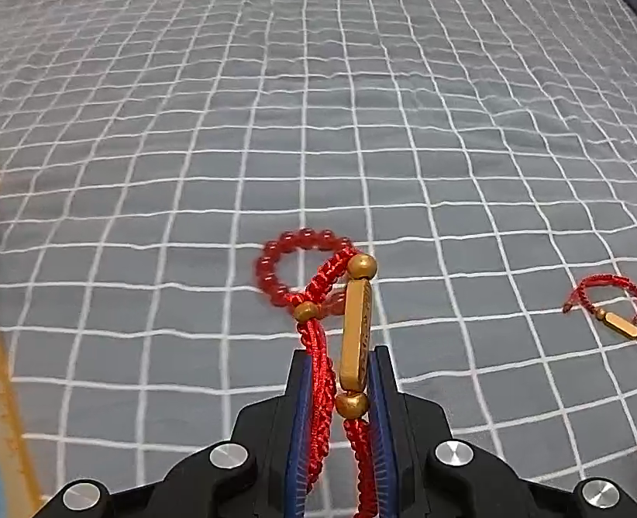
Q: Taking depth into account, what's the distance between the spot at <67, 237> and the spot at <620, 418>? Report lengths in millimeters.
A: 410
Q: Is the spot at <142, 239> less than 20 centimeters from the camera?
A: No
